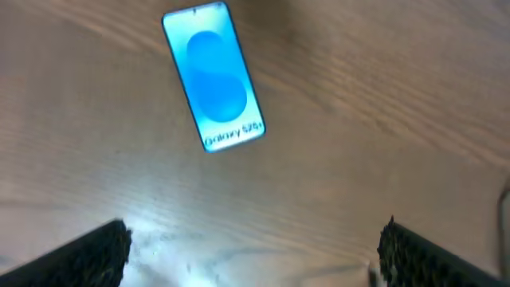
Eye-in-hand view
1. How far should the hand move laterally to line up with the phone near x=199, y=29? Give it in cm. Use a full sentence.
The arm's lateral step to align the jaws with the phone near x=199, y=29 is 6.3 centimetres to the left.
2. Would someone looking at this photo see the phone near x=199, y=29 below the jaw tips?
No.
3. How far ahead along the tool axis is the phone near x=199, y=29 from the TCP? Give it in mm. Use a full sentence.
In the pointing direction, the distance still to close between the jaws and the phone near x=199, y=29 is 238 millimetres.
